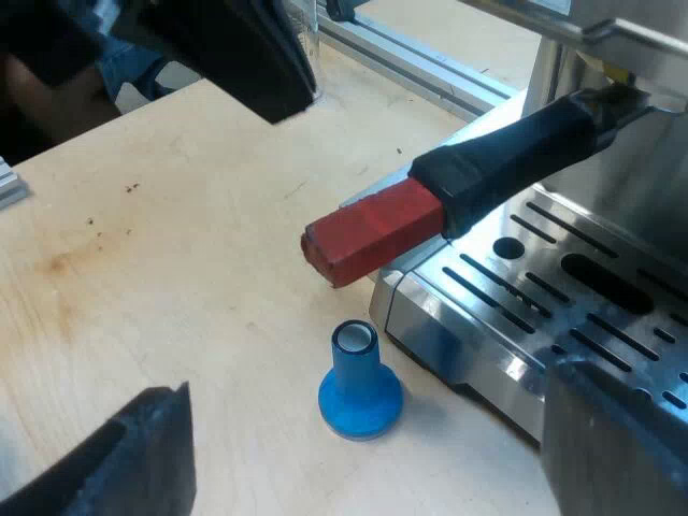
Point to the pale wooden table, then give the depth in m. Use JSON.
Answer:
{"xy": [194, 238], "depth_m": 0.503}

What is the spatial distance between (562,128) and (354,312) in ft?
0.754

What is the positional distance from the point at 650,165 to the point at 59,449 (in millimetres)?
376

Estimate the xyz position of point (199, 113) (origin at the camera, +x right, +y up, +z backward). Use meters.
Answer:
(-0.144, 0.146, -0.615)

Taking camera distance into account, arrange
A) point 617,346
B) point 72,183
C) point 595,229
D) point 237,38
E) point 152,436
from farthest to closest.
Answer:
point 72,183 > point 595,229 > point 617,346 > point 237,38 > point 152,436

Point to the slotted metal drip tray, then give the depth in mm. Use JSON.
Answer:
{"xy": [582, 290], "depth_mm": 377}

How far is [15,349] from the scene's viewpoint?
441 millimetres

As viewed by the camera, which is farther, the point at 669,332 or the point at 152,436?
the point at 669,332

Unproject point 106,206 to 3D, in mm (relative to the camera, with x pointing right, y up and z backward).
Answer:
(-199, 51, -534)

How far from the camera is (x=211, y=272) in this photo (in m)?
0.478

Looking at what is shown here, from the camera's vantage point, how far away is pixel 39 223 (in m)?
0.525

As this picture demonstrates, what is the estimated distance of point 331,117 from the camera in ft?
1.962

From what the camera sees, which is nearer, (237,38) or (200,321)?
(237,38)

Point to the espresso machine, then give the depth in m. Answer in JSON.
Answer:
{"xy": [601, 65], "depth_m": 0.244}

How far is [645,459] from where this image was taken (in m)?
0.080

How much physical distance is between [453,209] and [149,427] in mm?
154

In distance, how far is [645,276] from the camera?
382mm

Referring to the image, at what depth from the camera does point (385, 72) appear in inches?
24.87

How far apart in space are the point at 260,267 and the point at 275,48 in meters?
0.265

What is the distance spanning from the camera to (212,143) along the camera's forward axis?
58.4cm
